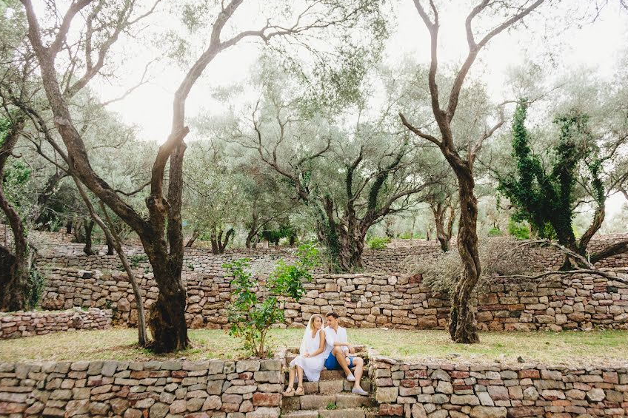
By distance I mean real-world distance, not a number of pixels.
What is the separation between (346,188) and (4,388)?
1222 centimetres

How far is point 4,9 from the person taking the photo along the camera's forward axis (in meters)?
9.65

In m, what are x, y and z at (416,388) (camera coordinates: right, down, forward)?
(1.70, 2.97, 5.62)

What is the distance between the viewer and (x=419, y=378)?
5.66 m

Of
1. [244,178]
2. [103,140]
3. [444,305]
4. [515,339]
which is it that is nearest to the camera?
[515,339]

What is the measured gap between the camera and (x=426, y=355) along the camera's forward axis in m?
6.28

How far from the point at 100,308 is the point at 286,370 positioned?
6441mm

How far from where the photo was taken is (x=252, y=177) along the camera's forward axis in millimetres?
19034

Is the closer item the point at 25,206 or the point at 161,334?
the point at 161,334

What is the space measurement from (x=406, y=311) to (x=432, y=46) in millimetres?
6681

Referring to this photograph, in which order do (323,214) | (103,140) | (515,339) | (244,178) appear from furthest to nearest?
(244,178) → (323,214) → (103,140) → (515,339)

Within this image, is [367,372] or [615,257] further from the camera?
[615,257]

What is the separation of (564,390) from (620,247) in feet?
30.4

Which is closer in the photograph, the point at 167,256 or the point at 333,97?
the point at 167,256

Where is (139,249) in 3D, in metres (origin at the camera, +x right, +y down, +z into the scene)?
(-9.41, 2.20, 18.54)

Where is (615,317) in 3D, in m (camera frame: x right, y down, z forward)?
(7.71, 2.77, 8.65)

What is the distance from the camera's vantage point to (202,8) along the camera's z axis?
9.07 meters

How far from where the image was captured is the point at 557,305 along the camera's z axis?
8.96 meters

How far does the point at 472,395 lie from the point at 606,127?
505 inches

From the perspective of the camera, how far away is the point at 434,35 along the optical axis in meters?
7.53

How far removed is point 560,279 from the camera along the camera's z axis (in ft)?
30.5

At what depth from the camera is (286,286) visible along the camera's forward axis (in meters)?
6.25

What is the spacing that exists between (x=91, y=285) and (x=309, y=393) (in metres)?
7.47
